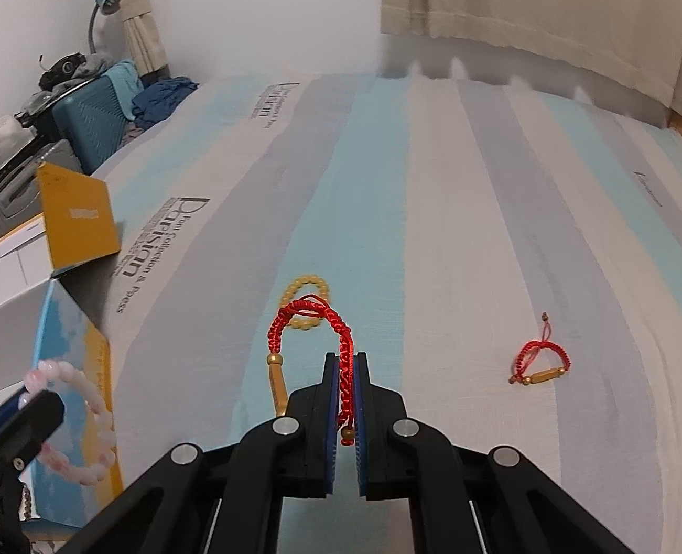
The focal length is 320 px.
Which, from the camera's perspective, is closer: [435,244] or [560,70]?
[435,244]

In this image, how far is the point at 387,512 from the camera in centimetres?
19.3

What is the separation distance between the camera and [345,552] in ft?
0.573

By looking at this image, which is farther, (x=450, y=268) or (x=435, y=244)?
(x=435, y=244)

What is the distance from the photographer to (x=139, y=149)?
0.745m

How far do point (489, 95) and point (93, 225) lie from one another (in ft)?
3.270

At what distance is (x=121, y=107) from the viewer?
81.5cm

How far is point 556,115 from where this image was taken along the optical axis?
0.698 metres

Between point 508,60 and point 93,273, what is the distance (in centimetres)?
125.1

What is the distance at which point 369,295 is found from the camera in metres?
0.345

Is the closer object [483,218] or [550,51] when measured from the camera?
[483,218]

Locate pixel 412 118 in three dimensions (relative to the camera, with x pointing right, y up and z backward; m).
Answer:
(0.167, 0.376, -0.684)

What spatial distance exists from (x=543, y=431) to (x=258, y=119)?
0.861 metres

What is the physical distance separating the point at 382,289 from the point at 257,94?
80.8cm

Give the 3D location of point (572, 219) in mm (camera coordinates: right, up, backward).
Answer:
(380, 98, -426)

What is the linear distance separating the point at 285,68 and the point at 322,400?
1.158 m

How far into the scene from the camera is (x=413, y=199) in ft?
1.545

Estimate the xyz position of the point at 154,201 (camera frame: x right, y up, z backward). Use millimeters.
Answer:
(-359, 148, -536)

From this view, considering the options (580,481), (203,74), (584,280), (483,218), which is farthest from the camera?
(203,74)

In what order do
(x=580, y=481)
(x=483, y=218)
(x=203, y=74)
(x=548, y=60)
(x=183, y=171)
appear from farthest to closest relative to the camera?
1. (x=203, y=74)
2. (x=548, y=60)
3. (x=183, y=171)
4. (x=483, y=218)
5. (x=580, y=481)

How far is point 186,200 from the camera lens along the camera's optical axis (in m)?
0.521

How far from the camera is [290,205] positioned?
0.476m

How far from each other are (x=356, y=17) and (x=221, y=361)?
41.16 inches
